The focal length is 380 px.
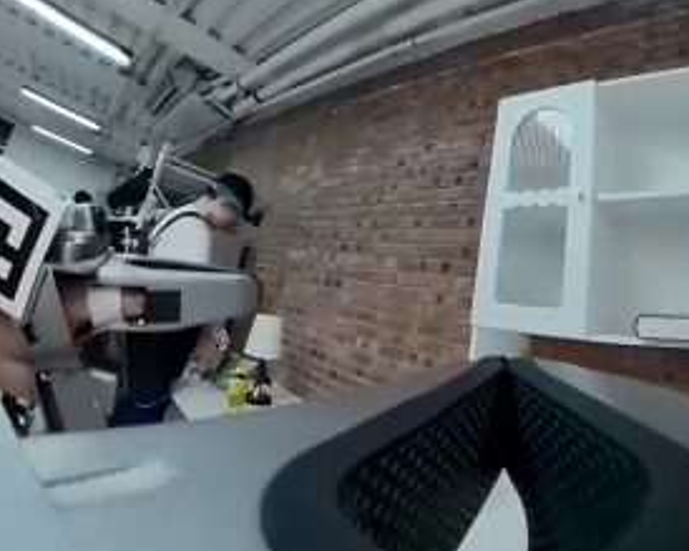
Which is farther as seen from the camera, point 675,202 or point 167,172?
point 167,172

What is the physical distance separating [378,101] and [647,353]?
71.21 inches

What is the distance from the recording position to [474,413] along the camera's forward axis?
10.0 cm

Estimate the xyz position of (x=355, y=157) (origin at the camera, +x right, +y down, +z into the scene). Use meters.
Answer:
(0.038, -0.621, 2.038)

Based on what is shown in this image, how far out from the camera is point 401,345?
60.43 inches

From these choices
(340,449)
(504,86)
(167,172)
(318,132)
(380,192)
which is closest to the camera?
(340,449)

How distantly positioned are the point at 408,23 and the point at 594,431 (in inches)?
73.29

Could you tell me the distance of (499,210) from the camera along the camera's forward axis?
903 millimetres

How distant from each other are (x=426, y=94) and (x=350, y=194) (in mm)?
642

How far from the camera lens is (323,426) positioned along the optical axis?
0.089 m

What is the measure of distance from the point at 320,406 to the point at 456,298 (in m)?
1.313

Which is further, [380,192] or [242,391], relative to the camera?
[380,192]

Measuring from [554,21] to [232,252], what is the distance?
2399mm

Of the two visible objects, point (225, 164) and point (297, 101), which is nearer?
point (297, 101)

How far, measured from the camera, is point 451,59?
1.612 m

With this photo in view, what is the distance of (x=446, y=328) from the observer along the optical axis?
1369 mm

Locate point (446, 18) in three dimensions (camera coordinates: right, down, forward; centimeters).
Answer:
(38.3, -116.1, 145.7)

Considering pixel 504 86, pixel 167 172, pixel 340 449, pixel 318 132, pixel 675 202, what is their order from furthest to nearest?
pixel 167 172
pixel 318 132
pixel 504 86
pixel 675 202
pixel 340 449

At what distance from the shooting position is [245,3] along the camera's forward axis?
7.690 feet

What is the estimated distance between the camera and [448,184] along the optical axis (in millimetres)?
1473

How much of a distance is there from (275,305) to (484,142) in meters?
1.540

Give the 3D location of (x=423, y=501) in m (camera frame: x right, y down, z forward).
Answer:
(0.015, 0.055, 0.090)

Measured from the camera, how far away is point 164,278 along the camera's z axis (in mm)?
233
